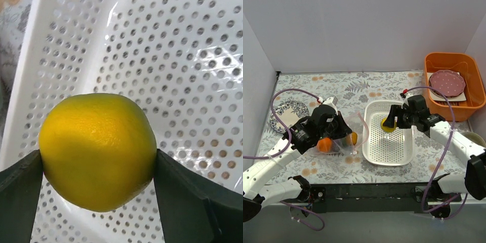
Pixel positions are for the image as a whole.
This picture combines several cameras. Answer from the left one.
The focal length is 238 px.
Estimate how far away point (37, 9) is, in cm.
20.1
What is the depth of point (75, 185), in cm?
12.7
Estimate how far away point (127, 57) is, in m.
0.253
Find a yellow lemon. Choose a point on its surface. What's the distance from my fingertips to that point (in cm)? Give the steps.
Where the fingertips would meet: pixel (98, 155), depth ≈ 14.9 cm
Yellow lemon: pixel (98, 146), depth ≈ 11.8 cm
Ahead = object depth - fingertip depth = 11.8 - 14.9 = -3.1 cm
Right of the fingertips ≈ 0.0 cm
Down from the fingertips ≈ -0.9 cm
Distance = √(ahead² + right² + down²) = √((-3.1)² + 0.0² + (-0.9)²) = 3.2 cm
